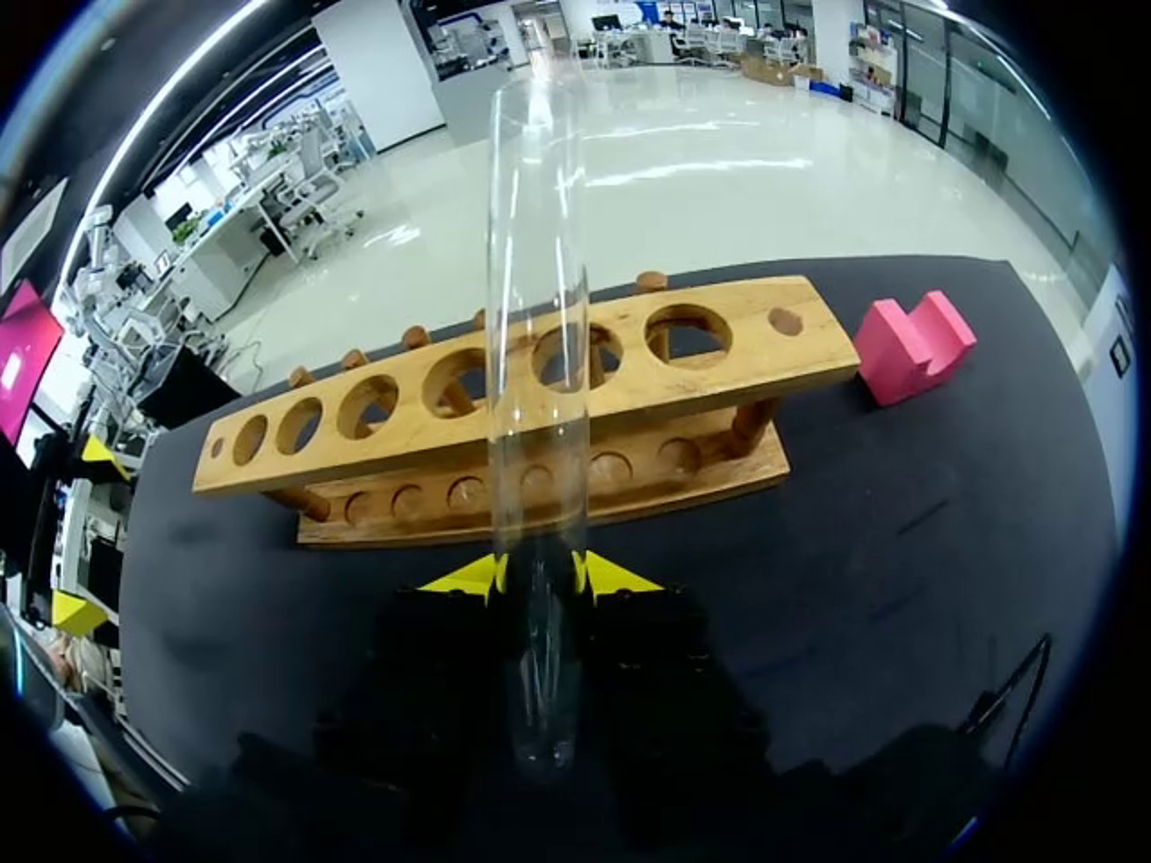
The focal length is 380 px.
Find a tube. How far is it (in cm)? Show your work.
Location: (536, 283)
Edges: (489, 431), (586, 429)
Size in pixels = √((586 − 489)² + (431 − 429)²) = 97 px
Actual size ≈ 2.0 cm
Depth = focal length × actual size ÷ size in pixels = 380 × 2.0 ÷ 97 = 7.8 cm
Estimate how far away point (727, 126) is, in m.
2.204
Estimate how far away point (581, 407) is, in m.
0.078
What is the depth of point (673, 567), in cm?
13.5
